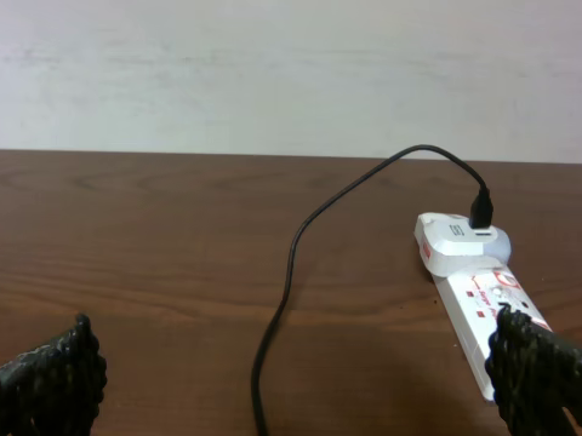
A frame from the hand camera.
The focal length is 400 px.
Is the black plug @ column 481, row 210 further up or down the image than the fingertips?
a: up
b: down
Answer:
a
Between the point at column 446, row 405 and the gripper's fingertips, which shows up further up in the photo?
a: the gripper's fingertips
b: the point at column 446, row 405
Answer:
a
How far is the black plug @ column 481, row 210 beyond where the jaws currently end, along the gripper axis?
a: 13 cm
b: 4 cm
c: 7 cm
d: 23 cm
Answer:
d
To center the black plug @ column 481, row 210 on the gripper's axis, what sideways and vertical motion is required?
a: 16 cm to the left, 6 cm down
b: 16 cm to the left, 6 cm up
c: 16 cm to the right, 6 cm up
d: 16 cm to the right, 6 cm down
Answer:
d
